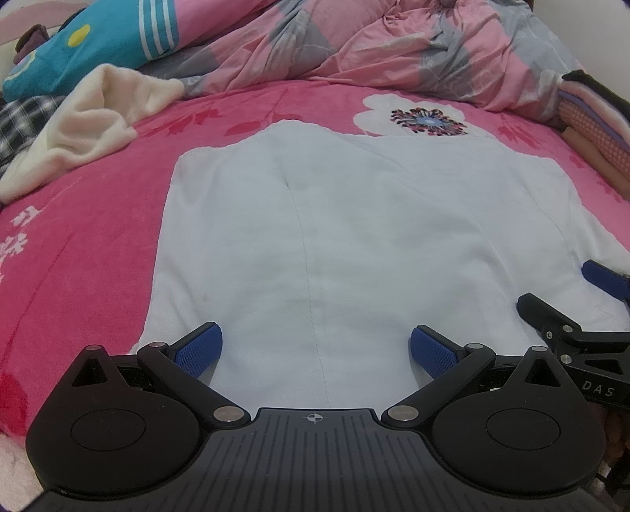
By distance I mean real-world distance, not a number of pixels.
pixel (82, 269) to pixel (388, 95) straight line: 53 cm
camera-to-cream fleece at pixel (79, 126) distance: 29 cm
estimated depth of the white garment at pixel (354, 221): 19 cm
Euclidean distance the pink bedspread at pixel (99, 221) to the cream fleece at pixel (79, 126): 22 cm
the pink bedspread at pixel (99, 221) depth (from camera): 21 cm
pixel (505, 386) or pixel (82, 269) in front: Pixel (505, 386)
